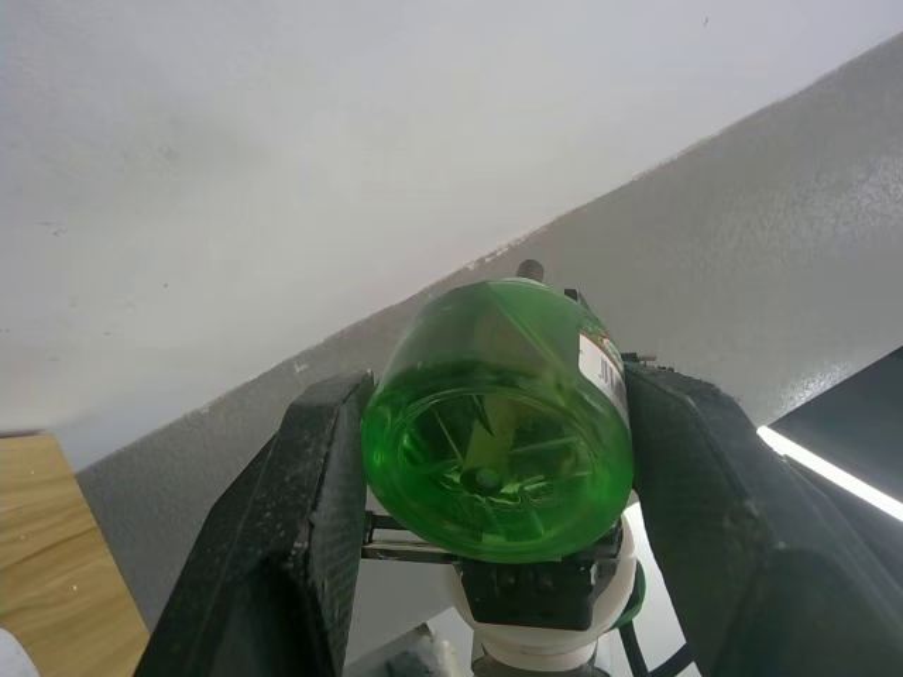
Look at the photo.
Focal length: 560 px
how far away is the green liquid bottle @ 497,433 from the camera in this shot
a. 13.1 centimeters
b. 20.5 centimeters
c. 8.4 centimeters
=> c
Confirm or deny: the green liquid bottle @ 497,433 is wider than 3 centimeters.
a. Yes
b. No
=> a
